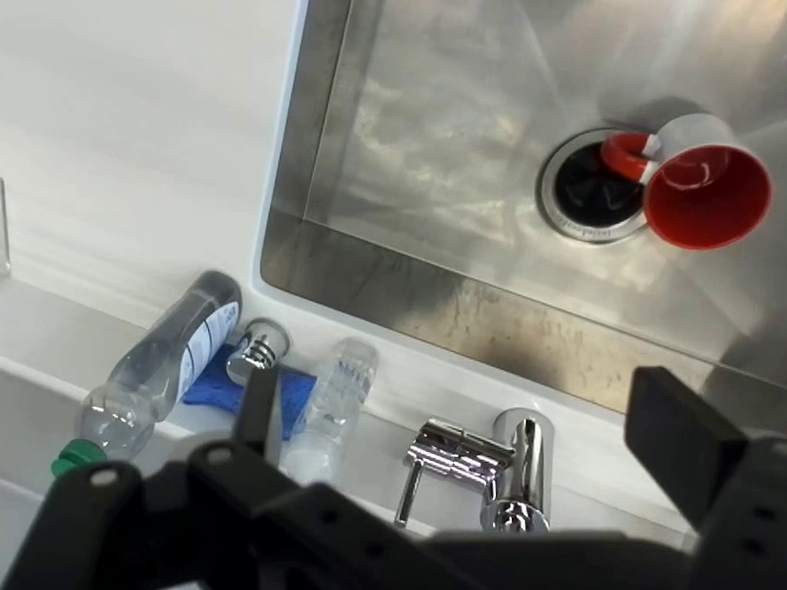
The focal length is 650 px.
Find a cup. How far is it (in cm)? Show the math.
Position in the image: (706, 198)
Endpoints: (659, 129), (737, 240)
Apparent size = sqrt((737 - 659)^2 + (240 - 129)^2) = 136 px
Physical size ≈ 11.0 cm
Depth = focal length * physical size / apparent size = 650 * 11.0 / 136 = 52.6 cm
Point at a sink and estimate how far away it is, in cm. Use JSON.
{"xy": [462, 163], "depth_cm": 65.7}
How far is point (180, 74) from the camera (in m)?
0.507
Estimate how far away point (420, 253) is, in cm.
72.2
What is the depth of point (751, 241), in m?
0.625
